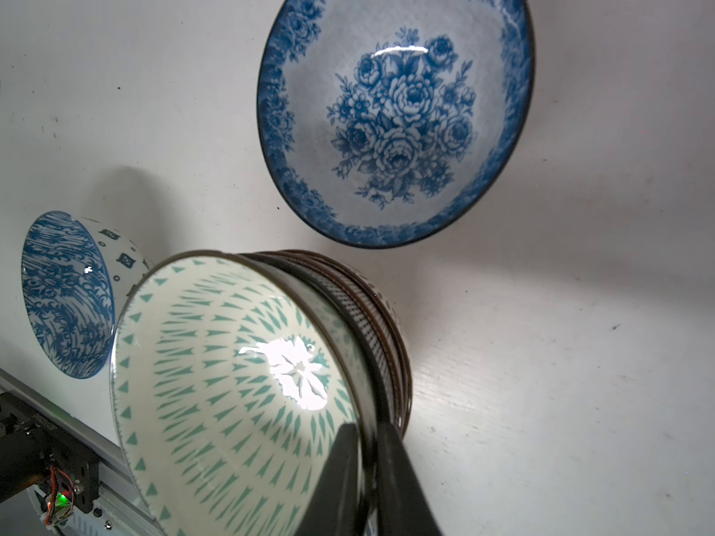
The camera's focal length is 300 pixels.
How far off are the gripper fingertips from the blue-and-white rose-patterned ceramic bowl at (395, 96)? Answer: 15.3 centimeters, roughly.
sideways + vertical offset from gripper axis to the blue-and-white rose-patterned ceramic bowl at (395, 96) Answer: Move the gripper 1.7 centimeters to the right and 9.2 centimeters up.
